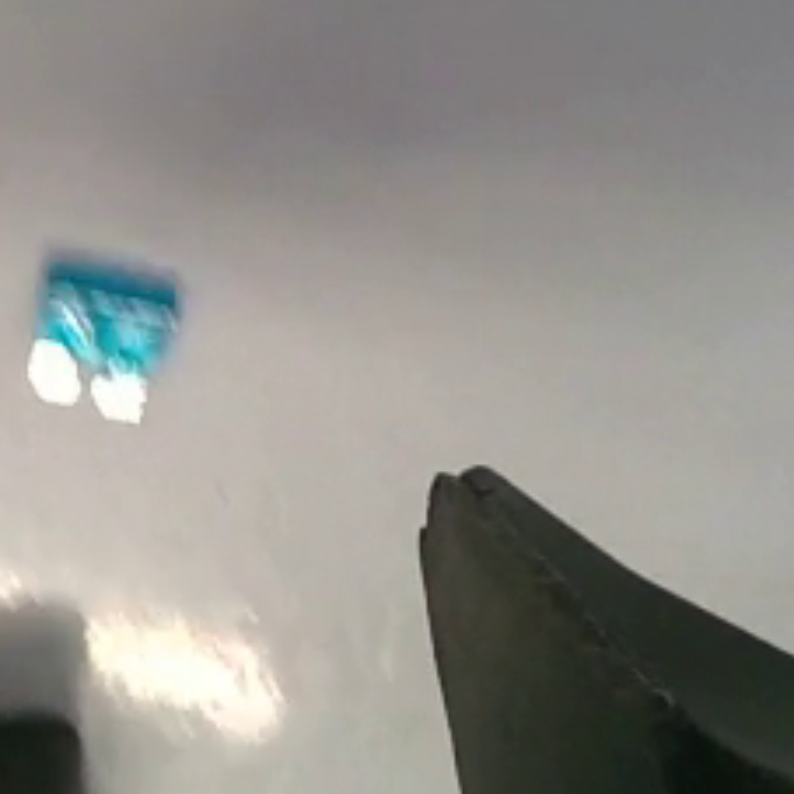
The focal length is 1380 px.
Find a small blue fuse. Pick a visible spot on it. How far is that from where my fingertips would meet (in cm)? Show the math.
Where the fingertips would meet: pixel (160, 494), depth ≈ 14.9 cm
Small blue fuse: pixel (99, 320), depth ≈ 19.6 cm
Ahead = object depth - fingertip depth = 19.6 - 14.9 = 4.7 cm
Right of the fingertips ≈ -1.0 cm
Down from the fingertips ≈ -1.9 cm
Straight-line distance = √(ahead² + right² + down²) = √(4.7² + (-1.0)² + (-1.9)²) = 5.2 cm
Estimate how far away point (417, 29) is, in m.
0.19
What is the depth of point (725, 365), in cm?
20.5
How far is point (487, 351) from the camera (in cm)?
20.2
